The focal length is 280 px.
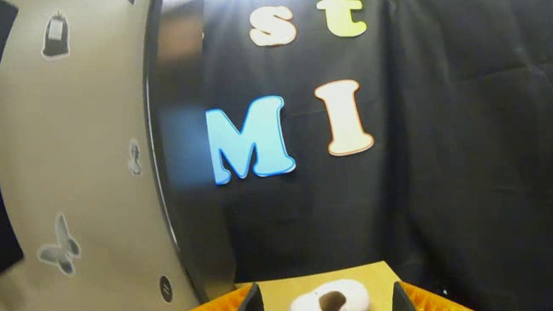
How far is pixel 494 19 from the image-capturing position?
1.658 ft

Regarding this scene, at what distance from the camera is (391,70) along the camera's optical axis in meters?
0.960

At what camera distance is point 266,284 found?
0.677 m

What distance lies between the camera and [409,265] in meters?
0.874

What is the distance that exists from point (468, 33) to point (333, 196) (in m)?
0.774

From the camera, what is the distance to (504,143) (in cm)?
55.0

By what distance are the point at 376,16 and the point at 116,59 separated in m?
1.113

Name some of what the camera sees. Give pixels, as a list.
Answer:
- cabinet door (62, 176)

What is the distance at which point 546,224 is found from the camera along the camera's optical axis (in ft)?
1.347

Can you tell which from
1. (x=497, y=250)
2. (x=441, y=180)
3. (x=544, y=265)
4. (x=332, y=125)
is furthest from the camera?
(x=332, y=125)

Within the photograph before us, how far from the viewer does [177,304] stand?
0.301 meters

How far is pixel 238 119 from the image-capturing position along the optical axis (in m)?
0.936

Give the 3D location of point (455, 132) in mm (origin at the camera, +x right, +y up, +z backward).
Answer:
(552, 87, -721)

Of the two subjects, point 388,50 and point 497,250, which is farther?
point 388,50

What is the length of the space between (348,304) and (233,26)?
1135 mm

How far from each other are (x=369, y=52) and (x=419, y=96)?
295 millimetres

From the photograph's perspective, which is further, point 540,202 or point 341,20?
point 341,20

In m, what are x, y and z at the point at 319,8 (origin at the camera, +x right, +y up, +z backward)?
(0.154, 0.731, -1.033)
